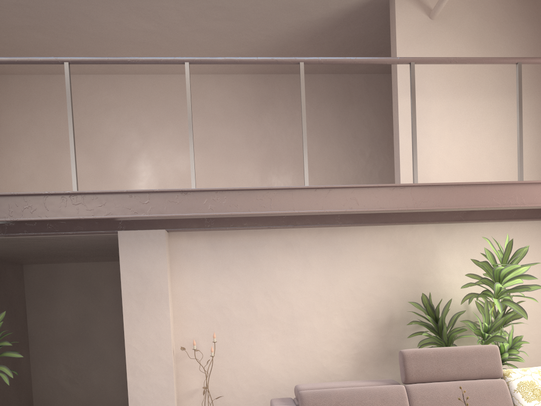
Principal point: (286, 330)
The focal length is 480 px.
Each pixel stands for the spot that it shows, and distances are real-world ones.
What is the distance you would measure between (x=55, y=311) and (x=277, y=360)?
379 cm

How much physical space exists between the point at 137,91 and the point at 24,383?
4.05m

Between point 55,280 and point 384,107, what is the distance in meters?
4.98

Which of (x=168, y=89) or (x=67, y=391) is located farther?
(x=67, y=391)

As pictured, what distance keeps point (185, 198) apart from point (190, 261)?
0.82 metres

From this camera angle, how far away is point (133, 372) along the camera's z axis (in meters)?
4.17

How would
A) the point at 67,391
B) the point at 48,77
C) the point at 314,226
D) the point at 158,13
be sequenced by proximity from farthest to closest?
the point at 67,391
the point at 48,77
the point at 158,13
the point at 314,226

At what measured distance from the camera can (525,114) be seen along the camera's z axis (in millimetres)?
4652

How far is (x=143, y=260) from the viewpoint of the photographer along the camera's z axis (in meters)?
4.13

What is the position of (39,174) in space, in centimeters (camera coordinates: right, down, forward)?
(-305, -193, 591)

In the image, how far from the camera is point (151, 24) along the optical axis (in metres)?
4.92

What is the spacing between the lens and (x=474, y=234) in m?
4.57

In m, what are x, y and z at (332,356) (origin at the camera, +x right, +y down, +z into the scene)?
(0.43, 0.24, 4.51)

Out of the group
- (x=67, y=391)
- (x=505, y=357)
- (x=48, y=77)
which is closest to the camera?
(x=505, y=357)

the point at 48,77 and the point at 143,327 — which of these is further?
the point at 48,77

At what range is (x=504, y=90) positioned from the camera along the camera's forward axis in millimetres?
4621

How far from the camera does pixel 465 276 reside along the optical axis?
4588 millimetres

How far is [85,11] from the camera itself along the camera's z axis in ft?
15.3

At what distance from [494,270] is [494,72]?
85.0 inches

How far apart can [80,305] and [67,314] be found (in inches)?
8.5

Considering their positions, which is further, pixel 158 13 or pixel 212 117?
pixel 212 117

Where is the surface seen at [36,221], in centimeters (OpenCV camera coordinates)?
(-185, -81, 354)

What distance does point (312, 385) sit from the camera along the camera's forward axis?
368cm
